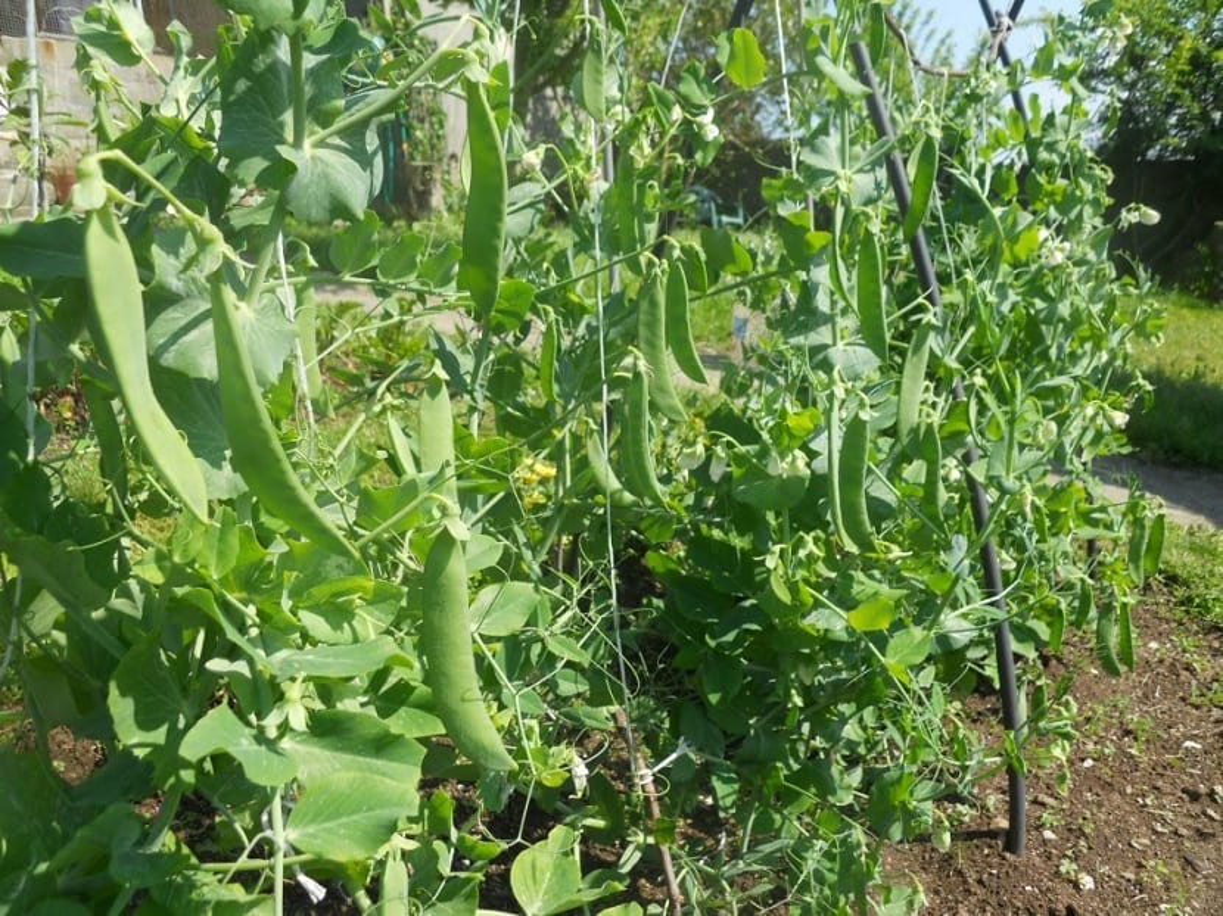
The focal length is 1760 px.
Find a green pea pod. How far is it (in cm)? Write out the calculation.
Position in the image: (131, 357)
Edges: (90, 212), (199, 519)
Apparent size = sqrt((199 - 90)^2 + (519 - 212)^2) = 326 px
Physical size: about 9.1 cm
Depth = focal length * physical size / apparent size = 1760 * 9.1 / 326 = 49.1 cm
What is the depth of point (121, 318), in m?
0.488
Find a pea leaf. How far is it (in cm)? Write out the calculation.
Position in the image: (354, 750)
Edges: (285, 738), (420, 762)
Apparent size = sqrt((420 - 285)^2 + (762 - 738)^2) = 137 px
Physical size: about 5.0 cm
Depth = focal length * physical size / apparent size = 1760 * 5.0 / 137 = 64.2 cm
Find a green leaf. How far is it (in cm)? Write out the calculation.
Position in the image: (199, 343)
Edges: (149, 336), (296, 339)
Apparent size = sqrt((296 - 149)^2 + (339 - 336)^2) = 147 px
Physical size: about 5.1 cm
Depth = focal length * physical size / apparent size = 1760 * 5.1 / 147 = 61.1 cm
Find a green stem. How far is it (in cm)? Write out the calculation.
Position in the image: (388, 97)
Edges: (308, 145), (466, 19)
Apparent size = sqrt((466 - 308)^2 + (145 - 19)^2) = 202 px
Physical size: about 6.8 cm
Depth = focal length * physical size / apparent size = 1760 * 6.8 / 202 = 59.2 cm
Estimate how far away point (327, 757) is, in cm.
63.1
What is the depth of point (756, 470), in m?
0.879
